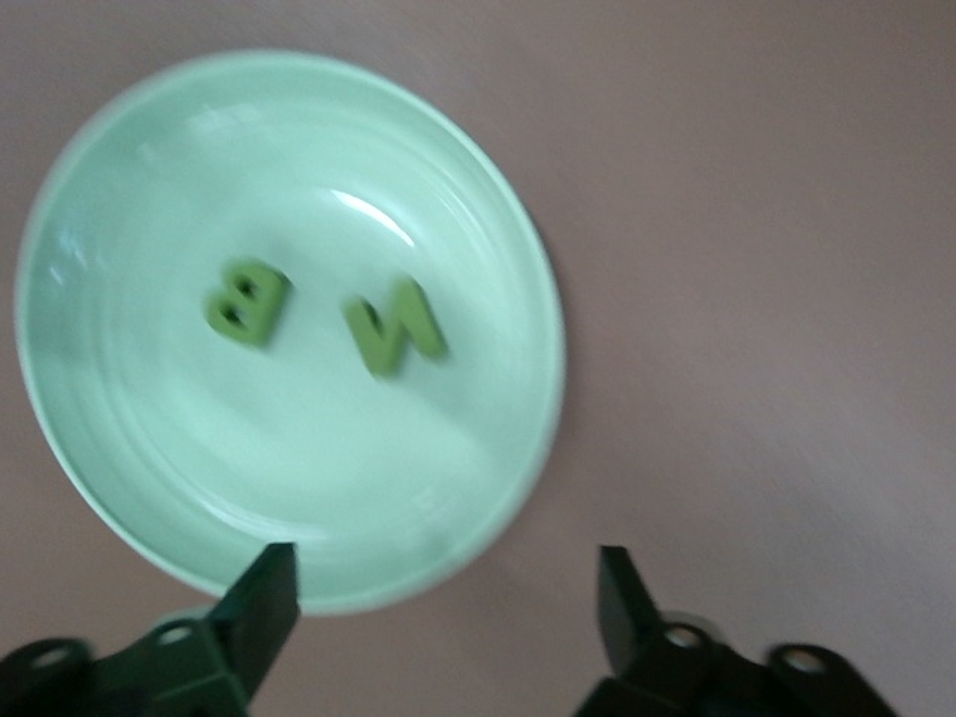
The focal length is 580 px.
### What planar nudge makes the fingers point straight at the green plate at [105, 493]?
left: 13.8 centimetres and up: 0.6 centimetres

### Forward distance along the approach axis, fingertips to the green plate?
6.1 centimetres

